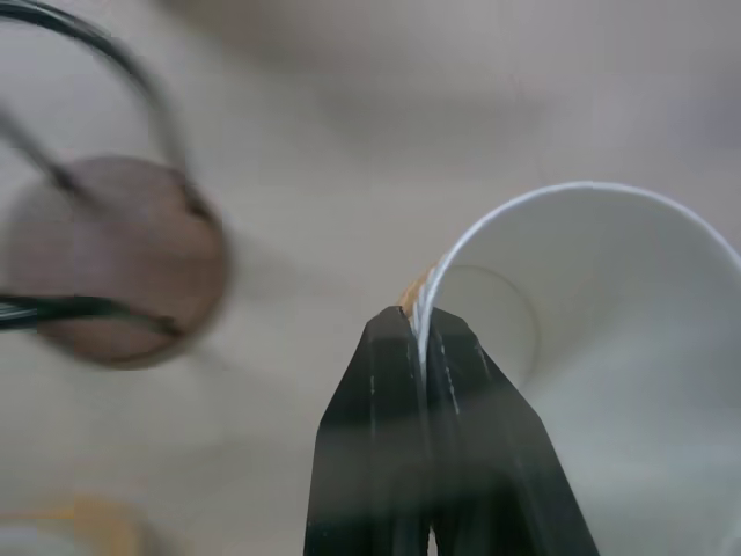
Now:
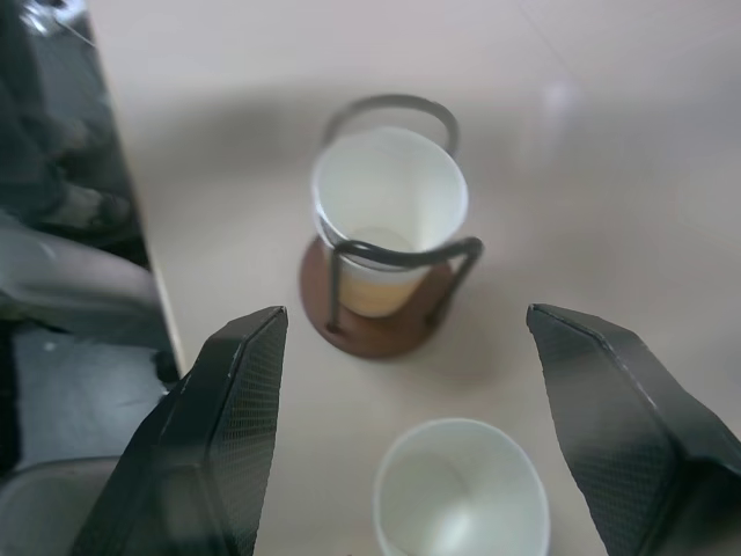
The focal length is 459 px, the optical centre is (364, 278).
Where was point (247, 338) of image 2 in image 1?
on the gripper
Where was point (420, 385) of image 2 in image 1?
[131, 402]
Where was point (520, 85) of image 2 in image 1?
[428, 32]
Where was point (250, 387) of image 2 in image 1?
on the gripper
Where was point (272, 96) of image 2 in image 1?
out of view
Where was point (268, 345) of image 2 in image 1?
on the gripper
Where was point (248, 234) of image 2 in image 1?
out of view
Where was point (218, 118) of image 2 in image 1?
out of view
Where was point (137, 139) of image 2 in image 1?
out of view
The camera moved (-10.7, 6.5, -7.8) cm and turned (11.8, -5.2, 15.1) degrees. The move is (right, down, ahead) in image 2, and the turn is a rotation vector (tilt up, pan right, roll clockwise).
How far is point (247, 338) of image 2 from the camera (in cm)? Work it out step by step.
In image 1: it moves with the camera, so can't triangulate
Estimated depth ≈ 7.9 cm
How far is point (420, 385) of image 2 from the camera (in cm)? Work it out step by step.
In image 1: (131, 402)
Lens distortion: small
Without the rotation = (131, 402) rotated by (-11.8, 5.2, -15.1) degrees = (216, 559)
Disparity in x = 216 − 420 = -204 px
Pixels from centre = 216 − 364 = -148 px
Depth = (focal length × move right − pixels from centre × move ahead) / disparity = (459 × (-10.7) − (-148) × (-7.8)) / (-204) = (-4911.3 − 1154.4) / (-204) = -6065.7 / (-204) = 29.7 cm
